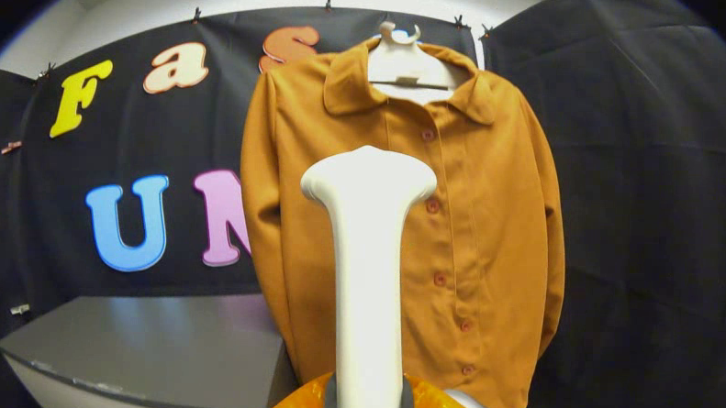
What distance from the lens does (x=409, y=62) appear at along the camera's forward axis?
0.40 m

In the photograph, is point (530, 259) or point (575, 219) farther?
point (575, 219)

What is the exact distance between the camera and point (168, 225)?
0.76m

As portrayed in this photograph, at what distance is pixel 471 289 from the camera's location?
353mm

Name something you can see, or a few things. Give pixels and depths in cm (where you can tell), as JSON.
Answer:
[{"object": "hanger", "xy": [407, 62]}, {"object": "shirt", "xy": [485, 227], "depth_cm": 36.6}, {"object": "cabinet", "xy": [146, 365], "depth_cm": 21.9}]

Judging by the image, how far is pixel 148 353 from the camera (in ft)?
0.81

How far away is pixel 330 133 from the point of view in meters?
0.35

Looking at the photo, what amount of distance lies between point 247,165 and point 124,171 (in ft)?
2.36

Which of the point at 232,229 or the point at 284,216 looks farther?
the point at 232,229

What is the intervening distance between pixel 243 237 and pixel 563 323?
97.9 cm

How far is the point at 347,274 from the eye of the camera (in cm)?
12.9

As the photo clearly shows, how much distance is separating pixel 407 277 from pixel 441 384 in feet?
0.60

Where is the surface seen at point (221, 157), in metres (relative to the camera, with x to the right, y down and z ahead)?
(-0.418, -0.174, 0.823)

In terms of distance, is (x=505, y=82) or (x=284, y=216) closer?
(x=284, y=216)

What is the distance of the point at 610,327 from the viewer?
488 mm

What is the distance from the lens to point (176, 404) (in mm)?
159

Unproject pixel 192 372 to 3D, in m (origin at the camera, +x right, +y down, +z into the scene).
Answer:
(-0.176, 0.184, 0.218)

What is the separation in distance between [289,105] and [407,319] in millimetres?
336
